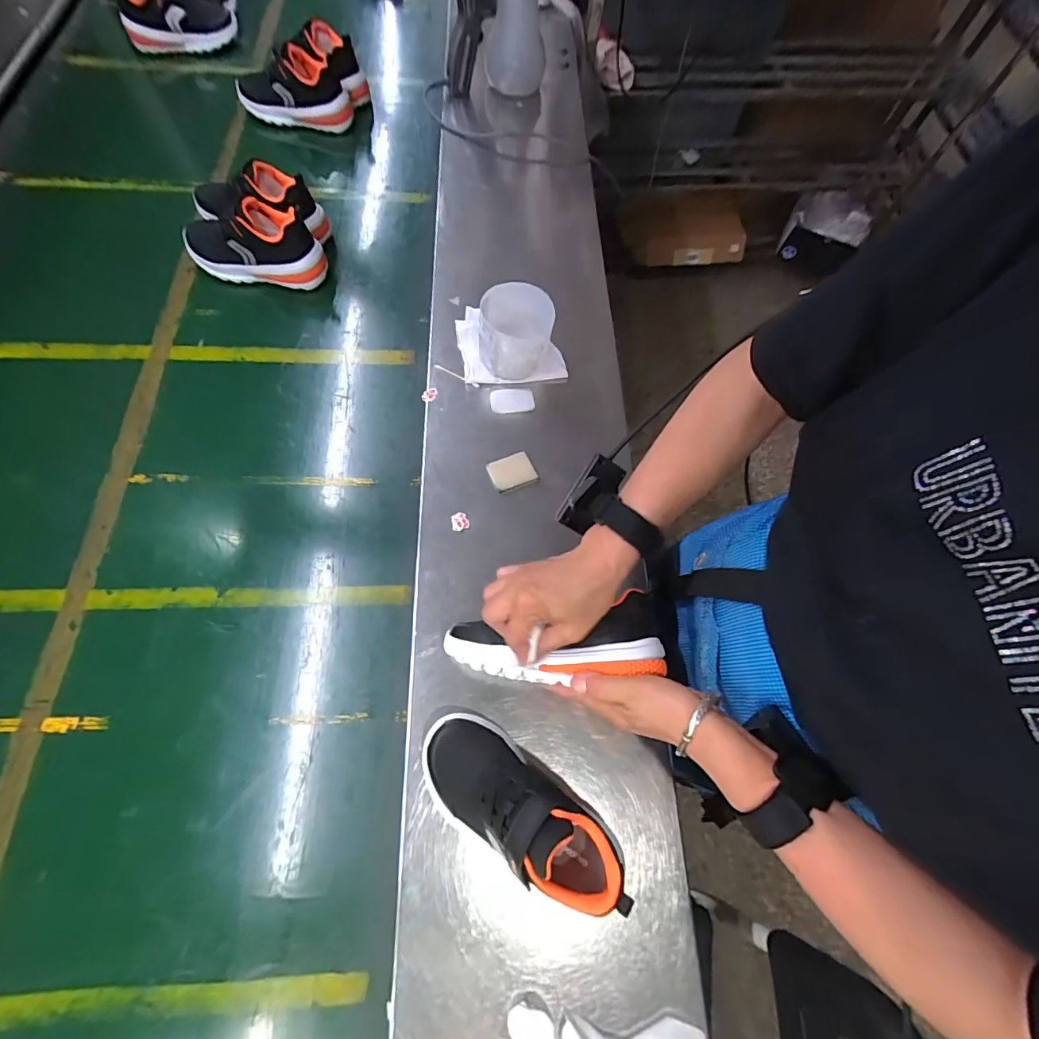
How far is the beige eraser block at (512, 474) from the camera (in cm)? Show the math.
Endpoints: (490, 481), (533, 465)
True size ≈ 5.8 cm
Size in pixels = √((533 − 490)² + (481 − 465)²) = 46 px
Focal length ≈ 460 px
Depth = focal length × true size / size in pixels = 460 × 5.8 / 46 = 58.0 cm
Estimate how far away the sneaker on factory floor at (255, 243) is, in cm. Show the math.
Endpoints: (182, 234), (324, 250)
True size ≈ 21.3 cm
Size in pixels = √((324 − 182)² + (250 − 234)²) = 143 px
Depth = focal length × true size / size in pixels = 460 × 21.3 / 143 = 68.5 cm
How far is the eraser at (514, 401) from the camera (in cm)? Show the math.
Endpoints: (489, 401), (534, 401)
True size ≈ 6.1 cm
Size in pixels = 534 − 489 = 45 px
Depth = focal length × true size / size in pixels = 460 × 6.1 / 45 = 62.4 cm
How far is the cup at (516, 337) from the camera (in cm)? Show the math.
Endpoints: (516, 282), (516, 381)
True size ≈ 13.2 cm
Size in pixels = 381 − 282 = 99 px
Depth = focal length × true size / size in pixels = 460 × 13.2 / 99 = 61.3 cm
